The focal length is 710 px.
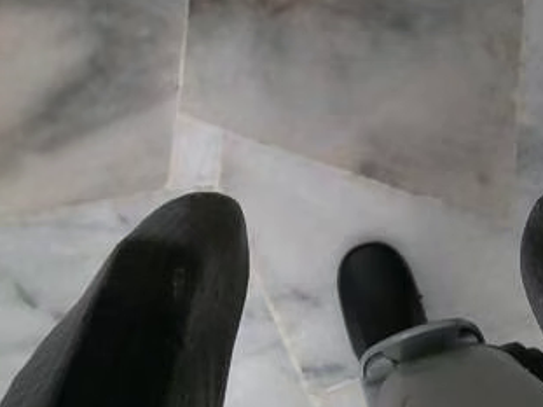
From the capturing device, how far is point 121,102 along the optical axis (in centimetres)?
70.1

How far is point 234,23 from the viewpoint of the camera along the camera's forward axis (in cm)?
68.3

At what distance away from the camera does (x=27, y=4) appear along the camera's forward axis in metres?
0.714

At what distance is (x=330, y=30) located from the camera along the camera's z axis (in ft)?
2.199

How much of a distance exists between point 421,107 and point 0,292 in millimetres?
451

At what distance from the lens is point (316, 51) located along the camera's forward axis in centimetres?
67.3

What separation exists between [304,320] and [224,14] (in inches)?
12.00

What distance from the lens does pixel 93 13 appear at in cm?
70.4

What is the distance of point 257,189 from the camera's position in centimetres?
68.4

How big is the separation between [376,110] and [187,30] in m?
0.199

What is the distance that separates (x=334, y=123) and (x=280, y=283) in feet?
0.533

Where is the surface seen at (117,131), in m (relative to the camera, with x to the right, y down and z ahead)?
(-0.148, -0.070, 0.702)

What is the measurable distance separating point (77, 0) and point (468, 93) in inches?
15.46

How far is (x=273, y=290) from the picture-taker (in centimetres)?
68.5

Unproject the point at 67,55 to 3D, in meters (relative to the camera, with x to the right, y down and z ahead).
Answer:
(-0.200, -0.146, 0.709)

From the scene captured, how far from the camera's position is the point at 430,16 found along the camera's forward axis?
0.657m

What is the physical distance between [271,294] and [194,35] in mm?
261

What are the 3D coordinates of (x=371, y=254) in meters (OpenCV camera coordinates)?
(0.094, 0.048, 0.658)
